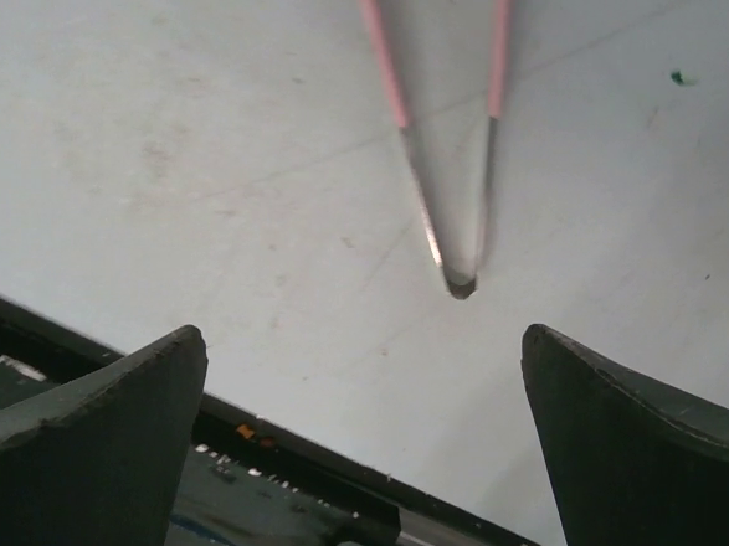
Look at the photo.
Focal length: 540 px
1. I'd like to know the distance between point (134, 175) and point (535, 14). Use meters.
~0.187 meters
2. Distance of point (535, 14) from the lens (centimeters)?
Looks like 21.5 centimeters.
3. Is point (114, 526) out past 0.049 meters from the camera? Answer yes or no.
Yes.
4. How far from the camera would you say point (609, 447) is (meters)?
Approximately 0.094 meters.
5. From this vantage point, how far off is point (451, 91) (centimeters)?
Approximately 22.7 centimeters.
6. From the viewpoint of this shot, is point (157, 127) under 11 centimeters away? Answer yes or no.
No.
